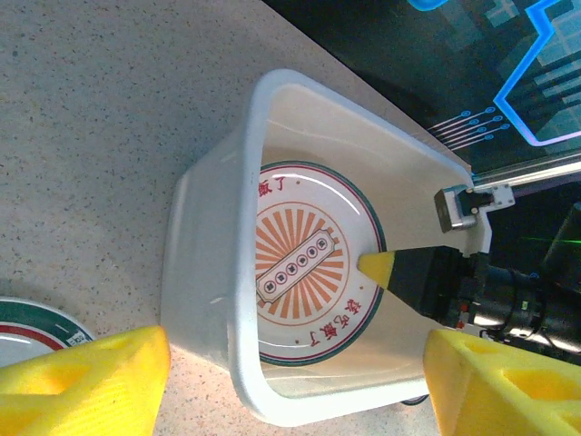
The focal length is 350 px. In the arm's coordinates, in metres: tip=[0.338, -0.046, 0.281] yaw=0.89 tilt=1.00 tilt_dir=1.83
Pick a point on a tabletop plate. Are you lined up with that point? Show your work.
Tabletop plate: pixel (28, 322)
Going straight down, the gripper lands at: (82, 324)
Error right in the image ~ -0.035 m
Error up in the image ~ 0.002 m
Image right, in the arm's axes = (cos(yaw), sin(yaw)) = (cos(0.89), sin(0.89)) = (0.629, 0.777)
Image up, in the arm's axes = (-sin(yaw), cos(yaw)) = (-0.777, 0.629)
Move = error right * image right + error up * image up = -0.035 * (0.629, 0.777) + 0.002 * (-0.777, 0.629) = (-0.024, -0.026) m
New position = tip + move = (0.338, -0.046) + (-0.024, -0.026) = (0.314, -0.072) m
Distance to move = sqrt((-0.024)**2 + (-0.026)**2) = 0.035 m
Lined up (within 0.02 m)? 0.035 >= 0.02, so no
